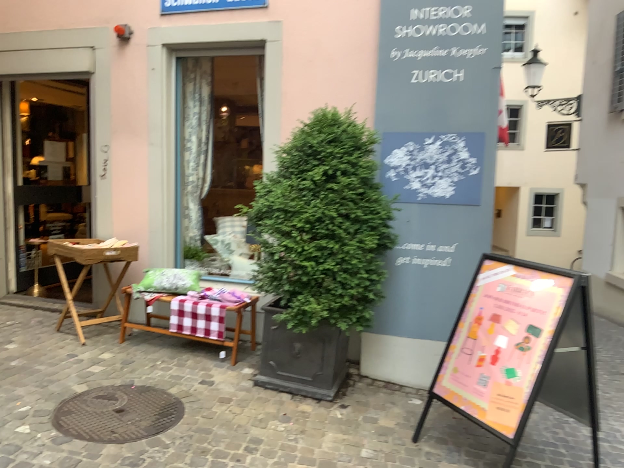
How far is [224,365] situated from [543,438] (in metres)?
2.13

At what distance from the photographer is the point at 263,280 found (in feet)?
11.3

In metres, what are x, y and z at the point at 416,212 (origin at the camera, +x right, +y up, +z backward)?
(0.78, 0.16, -3.70)

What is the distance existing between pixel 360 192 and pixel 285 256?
0.59 meters

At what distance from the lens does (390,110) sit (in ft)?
12.3

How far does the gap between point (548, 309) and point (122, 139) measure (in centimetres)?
368

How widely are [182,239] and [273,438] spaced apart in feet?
8.24

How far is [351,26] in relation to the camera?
152 inches

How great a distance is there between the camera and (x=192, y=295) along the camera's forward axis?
12.9 ft

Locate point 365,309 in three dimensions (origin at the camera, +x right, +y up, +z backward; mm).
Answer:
(369, -473, -3271)

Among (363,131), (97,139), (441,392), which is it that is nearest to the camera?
(441,392)

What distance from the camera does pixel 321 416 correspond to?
3.10 m

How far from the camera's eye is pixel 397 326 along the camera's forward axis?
377 cm

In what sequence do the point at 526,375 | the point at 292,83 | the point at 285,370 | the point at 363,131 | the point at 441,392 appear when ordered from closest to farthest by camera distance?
the point at 526,375, the point at 441,392, the point at 363,131, the point at 285,370, the point at 292,83

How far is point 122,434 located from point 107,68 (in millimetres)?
3250

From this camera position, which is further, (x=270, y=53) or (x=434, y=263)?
(x=270, y=53)

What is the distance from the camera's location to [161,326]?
422 centimetres

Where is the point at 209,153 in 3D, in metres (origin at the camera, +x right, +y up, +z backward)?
(-0.89, 0.74, -4.75)

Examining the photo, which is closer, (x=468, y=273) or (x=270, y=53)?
(x=468, y=273)

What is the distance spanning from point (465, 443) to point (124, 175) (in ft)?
11.4

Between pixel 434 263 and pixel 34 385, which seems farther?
pixel 434 263

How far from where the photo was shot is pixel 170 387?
333 cm

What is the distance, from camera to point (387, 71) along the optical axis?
149 inches
